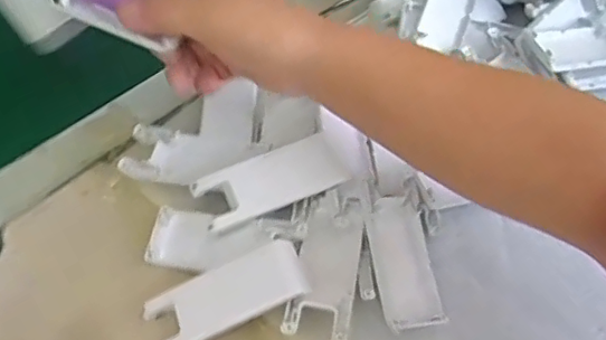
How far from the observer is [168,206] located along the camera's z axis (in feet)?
1.44

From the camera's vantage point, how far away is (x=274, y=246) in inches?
15.86

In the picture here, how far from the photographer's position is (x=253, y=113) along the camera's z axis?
1.564 ft

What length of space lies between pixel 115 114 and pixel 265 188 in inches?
5.85

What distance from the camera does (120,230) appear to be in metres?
0.44

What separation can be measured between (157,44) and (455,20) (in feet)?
0.81

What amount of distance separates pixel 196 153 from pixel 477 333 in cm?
22.2

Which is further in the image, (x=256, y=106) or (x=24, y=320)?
(x=256, y=106)

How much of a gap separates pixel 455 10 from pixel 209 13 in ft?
0.75

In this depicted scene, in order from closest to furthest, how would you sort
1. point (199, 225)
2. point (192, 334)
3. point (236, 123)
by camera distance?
point (192, 334) → point (199, 225) → point (236, 123)

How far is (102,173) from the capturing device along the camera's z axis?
47.3cm

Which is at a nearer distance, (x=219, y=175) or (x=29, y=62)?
(x=219, y=175)

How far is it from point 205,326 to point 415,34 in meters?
0.27

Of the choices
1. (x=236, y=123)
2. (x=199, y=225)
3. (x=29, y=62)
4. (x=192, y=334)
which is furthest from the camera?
(x=29, y=62)

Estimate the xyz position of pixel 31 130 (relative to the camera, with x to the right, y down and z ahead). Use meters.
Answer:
(-0.438, -0.064, 1.044)

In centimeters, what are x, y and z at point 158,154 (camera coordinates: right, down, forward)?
(-10.1, -1.0, 45.1)

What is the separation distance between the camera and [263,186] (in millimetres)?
420

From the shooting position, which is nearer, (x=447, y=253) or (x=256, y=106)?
(x=447, y=253)

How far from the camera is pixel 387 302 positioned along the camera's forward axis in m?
0.41

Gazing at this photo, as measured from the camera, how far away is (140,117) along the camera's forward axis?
0.48 meters

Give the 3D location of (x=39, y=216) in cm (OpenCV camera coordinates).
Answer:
(-18.4, 3.2, 45.2)

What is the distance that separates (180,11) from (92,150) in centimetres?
15.9

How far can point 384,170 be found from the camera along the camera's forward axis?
451 millimetres
